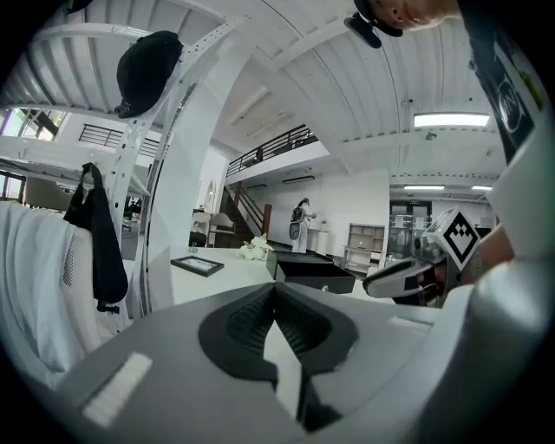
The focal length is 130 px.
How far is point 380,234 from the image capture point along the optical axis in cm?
272.3

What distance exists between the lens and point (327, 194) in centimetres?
373.3

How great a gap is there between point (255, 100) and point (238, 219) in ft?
13.701

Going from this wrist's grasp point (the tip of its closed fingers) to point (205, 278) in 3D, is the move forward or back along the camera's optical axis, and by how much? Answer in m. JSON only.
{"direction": "forward", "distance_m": 0.223}

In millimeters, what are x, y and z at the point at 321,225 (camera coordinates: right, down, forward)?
(1356, 172, 3736)

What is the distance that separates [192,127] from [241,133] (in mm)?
5734

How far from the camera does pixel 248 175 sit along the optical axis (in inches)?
179.42

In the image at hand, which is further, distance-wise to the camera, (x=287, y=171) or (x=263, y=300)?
(x=287, y=171)

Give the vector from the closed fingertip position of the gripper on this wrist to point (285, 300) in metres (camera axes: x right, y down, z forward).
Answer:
(-0.001, 0.003, -0.027)

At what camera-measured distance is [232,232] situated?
97.57 inches

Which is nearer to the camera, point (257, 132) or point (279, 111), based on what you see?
point (279, 111)

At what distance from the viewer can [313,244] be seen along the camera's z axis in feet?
12.565

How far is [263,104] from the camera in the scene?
11.948 feet

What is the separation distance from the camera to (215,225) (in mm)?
2525

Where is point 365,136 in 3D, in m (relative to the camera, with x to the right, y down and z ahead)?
(1.794, -1.666, 2.039)

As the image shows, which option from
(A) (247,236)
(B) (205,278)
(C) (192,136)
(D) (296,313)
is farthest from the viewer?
(A) (247,236)

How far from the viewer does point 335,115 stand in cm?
175.1

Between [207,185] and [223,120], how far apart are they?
12.356 ft

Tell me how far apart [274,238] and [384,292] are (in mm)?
4562

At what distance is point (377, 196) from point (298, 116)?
2786 millimetres

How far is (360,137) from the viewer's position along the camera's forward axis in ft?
6.899

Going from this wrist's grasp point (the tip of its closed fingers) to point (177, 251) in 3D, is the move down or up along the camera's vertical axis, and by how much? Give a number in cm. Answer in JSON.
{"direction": "down", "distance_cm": 9.8}

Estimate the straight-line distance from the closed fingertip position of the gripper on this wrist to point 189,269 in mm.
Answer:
386

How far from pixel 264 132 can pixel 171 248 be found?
5447 mm

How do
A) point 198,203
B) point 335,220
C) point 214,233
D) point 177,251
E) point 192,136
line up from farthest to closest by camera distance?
point 335,220 → point 198,203 → point 214,233 → point 192,136 → point 177,251

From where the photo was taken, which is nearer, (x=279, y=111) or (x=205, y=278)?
(x=205, y=278)

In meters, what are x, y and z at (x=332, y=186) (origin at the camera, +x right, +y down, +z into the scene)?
(1.712, -1.023, 3.667)
